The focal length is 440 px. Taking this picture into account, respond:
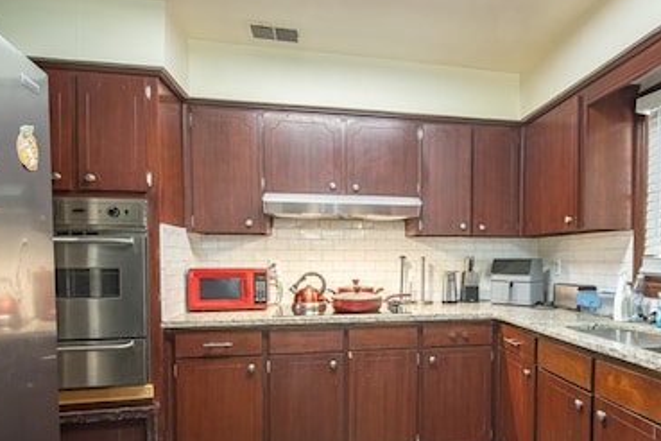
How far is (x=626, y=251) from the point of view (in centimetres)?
232

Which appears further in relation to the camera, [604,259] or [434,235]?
[434,235]

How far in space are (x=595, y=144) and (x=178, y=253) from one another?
2.58 metres

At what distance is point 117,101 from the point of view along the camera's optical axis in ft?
8.46

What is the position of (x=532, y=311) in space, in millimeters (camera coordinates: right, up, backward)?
(1332, -592, -2610)

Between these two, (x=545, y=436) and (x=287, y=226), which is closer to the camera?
(x=545, y=436)

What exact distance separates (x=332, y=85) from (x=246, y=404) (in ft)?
6.90

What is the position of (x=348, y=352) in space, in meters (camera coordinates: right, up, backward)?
(0.13, -0.79, -2.54)

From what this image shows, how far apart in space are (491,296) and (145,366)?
2.25 m

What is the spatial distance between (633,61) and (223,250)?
270 centimetres

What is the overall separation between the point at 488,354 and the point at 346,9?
2.18 m

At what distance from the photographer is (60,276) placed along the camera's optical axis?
2.40 meters

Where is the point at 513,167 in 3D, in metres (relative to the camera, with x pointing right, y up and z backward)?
(1.37, 0.38, -3.09)

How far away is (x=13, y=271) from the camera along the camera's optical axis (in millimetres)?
1168

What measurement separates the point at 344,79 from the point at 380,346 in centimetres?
180

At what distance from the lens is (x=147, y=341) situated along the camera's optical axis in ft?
8.03

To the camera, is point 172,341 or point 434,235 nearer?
point 172,341

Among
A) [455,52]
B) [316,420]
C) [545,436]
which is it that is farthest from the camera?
[455,52]

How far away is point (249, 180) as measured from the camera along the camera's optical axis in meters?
3.00

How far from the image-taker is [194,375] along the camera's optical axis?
2.53 m

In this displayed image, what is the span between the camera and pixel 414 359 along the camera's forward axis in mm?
2546

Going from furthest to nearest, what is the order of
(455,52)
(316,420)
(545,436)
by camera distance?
(455,52)
(316,420)
(545,436)

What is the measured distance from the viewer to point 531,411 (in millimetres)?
2111
